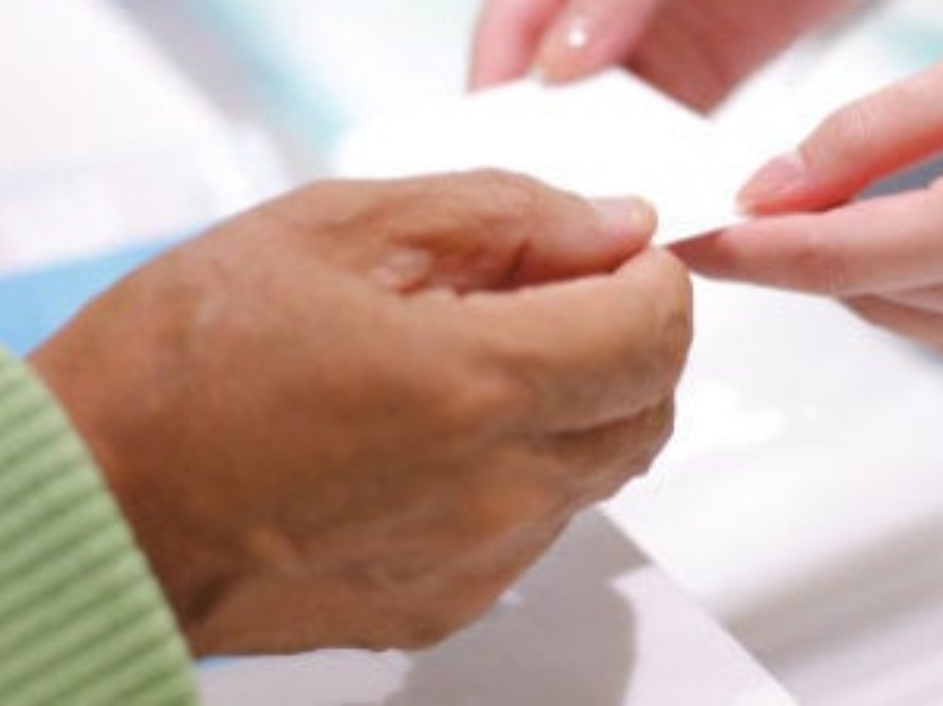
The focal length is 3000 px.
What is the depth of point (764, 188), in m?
0.649
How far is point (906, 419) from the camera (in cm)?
71.9
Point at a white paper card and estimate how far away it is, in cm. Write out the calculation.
Position in the image: (571, 147)
Endpoints: (352, 131), (761, 163)
Size in pixels = √((761 − 352)² + (163 − 131)²) = 410 px
Actual size ≈ 9.5 cm
Depth = focal length × actual size ÷ size in pixels = 3000 × 9.5 ÷ 410 = 69.5 cm
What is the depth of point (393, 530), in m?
0.558
